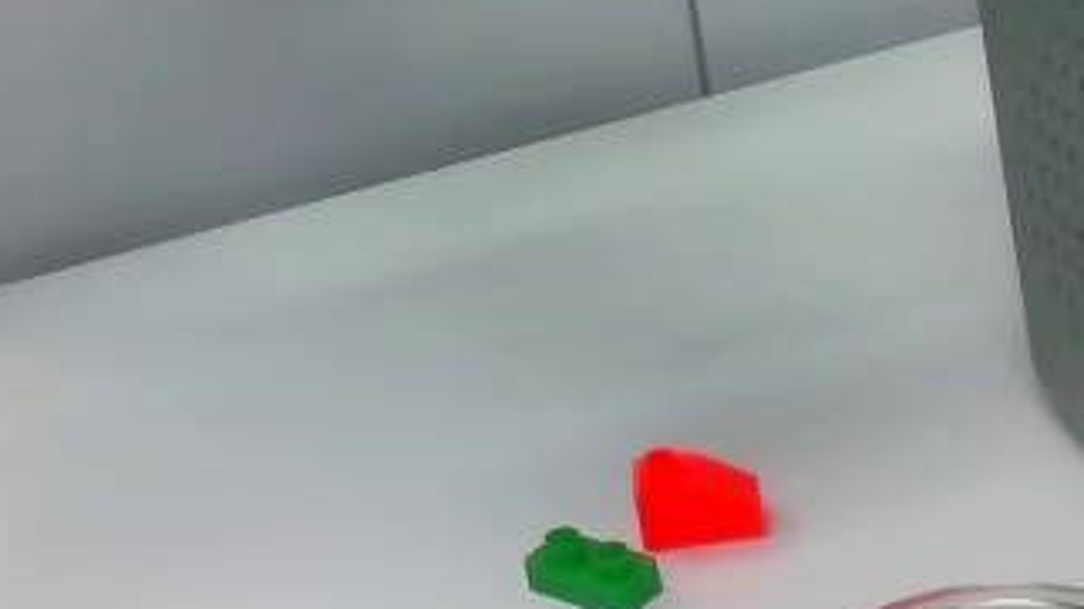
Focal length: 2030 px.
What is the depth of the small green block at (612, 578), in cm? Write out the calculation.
Real size: about 3.4 cm
Endpoints: (532, 552), (657, 594)
Apparent size = sqrt((657 - 532)^2 + (594 - 552)^2) = 132 px
Distance = focal length * real size / apparent size = 2030 * 3.4 / 132 = 52.3 cm
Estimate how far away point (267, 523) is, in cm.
58.6
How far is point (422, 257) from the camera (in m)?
0.745
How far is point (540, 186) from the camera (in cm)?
78.6
